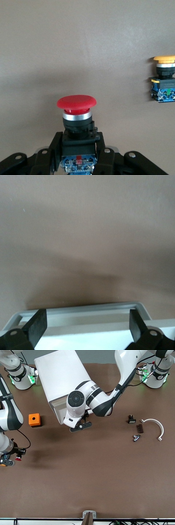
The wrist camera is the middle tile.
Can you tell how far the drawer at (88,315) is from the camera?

From the viewpoint of this photo, the drawer at (88,315) is 302 mm away.

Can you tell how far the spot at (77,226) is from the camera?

From the viewpoint of this photo, the spot at (77,226) is 262 mm away.

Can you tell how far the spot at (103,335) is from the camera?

From the viewpoint of this photo, the spot at (103,335) is 179 mm away.

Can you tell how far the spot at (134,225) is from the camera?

From the viewpoint of this photo, the spot at (134,225) is 255 mm away.

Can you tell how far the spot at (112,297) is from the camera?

From the viewpoint of this photo, the spot at (112,297) is 313 mm away.

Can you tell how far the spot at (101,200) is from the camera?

From the viewpoint of this photo, the spot at (101,200) is 244 mm away.

